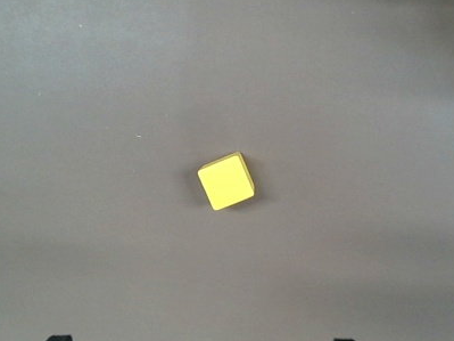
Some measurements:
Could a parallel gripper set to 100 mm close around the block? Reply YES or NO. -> YES
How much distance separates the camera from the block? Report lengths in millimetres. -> 490
